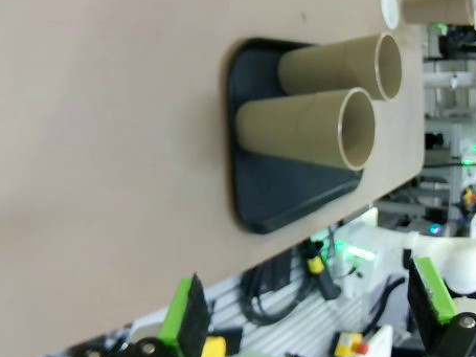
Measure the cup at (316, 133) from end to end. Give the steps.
Physical size ≈ 16.4 cm
Opposite edges: (239, 143), (374, 126)
Size in the image = √((374 - 239)² + (143 - 126)²) = 136 px
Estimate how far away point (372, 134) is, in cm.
42.9
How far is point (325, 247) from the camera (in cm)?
92.3
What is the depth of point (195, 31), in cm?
42.1
